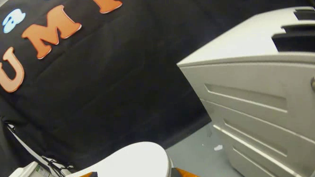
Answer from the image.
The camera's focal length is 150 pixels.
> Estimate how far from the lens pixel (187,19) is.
41.2 inches.
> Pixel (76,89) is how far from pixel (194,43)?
39.0 inches.
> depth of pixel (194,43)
44.1 inches.
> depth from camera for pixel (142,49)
41.7 inches.
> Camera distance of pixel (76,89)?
41.0 inches.
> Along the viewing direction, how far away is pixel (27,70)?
34.8 inches.
